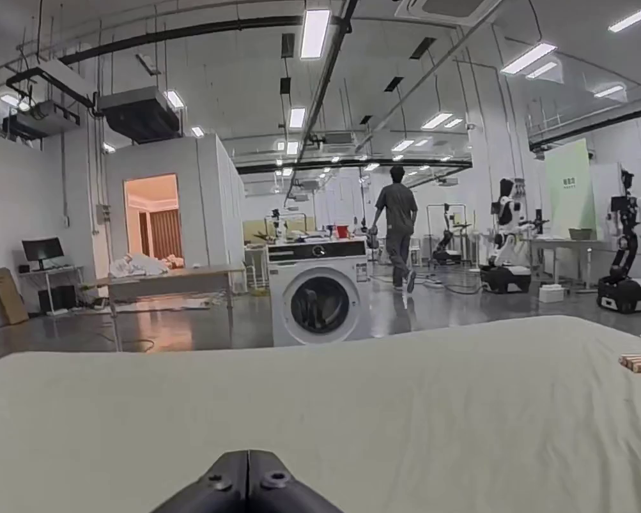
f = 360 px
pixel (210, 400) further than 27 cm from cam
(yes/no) Yes.
